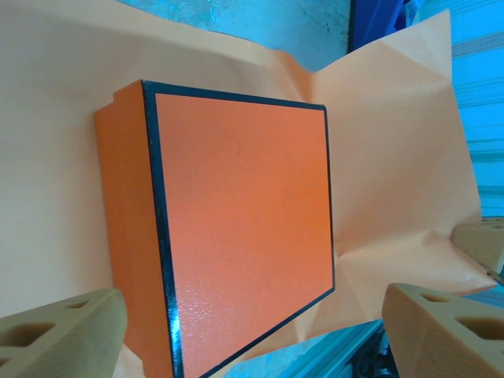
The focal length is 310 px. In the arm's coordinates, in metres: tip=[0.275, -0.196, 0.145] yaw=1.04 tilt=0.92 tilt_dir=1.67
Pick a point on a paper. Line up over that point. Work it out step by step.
Paper: at (403, 184)
Where the gripper would land: (142, 263)
Error right in the image ≈ 0.236 m
Error up in the image ≈ 0.042 m
Image right, in the arm's axes = (cos(yaw), sin(yaw)) = (cos(1.04), sin(1.04)) = (0.506, 0.862)
Image up, in the arm's axes = (-sin(yaw), cos(yaw)) = (-0.862, 0.506)
Move = error right × image right + error up × image up = 0.236 × (0.506, 0.862) + 0.042 × (-0.862, 0.506) = (0.083, 0.225) m
Goal = tip + move = (0.275, -0.196) + (0.083, 0.225) = (0.358, 0.029) m
Distance to move = √(0.083² + 0.225²) = 0.240 m
Lined up before the move (within 0.02 m)? 0.240 ≥ 0.02, so no
